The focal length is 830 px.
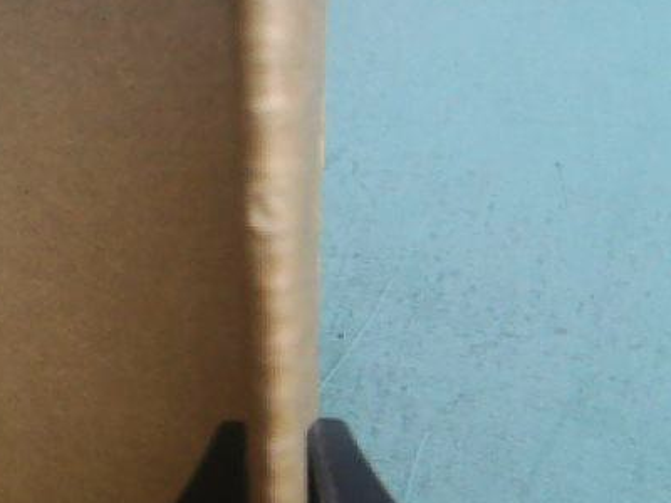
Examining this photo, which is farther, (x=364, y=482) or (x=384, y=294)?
(x=384, y=294)

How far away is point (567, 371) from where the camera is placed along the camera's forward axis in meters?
0.330

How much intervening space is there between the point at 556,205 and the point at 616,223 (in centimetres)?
2.5

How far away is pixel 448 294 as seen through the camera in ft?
1.092

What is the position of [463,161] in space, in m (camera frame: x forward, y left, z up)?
(0.348, -0.053, 0.037)

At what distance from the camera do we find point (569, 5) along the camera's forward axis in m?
0.373

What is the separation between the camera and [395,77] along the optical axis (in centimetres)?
35.5

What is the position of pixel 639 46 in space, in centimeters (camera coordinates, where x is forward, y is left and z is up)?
(37.1, -13.0, 8.8)

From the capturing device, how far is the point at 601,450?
0.323 meters

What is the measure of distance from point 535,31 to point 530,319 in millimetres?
127

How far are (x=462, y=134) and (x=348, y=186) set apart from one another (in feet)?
0.175

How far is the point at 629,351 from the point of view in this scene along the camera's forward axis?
0.335 metres

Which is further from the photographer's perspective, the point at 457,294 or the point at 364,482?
the point at 457,294

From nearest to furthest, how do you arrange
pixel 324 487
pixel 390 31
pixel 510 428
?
pixel 324 487 < pixel 510 428 < pixel 390 31

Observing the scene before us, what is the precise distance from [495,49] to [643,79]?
2.49 inches

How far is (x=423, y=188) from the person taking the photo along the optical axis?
343 millimetres

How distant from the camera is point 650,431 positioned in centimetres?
32.7

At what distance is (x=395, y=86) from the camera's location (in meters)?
0.354

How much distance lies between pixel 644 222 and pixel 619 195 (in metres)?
0.015

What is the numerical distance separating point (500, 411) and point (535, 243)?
0.069m

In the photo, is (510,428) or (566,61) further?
(566,61)

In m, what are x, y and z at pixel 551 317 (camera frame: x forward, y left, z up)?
(0.335, -0.084, -0.026)

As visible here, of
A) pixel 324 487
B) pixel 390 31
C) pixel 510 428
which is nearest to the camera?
pixel 324 487
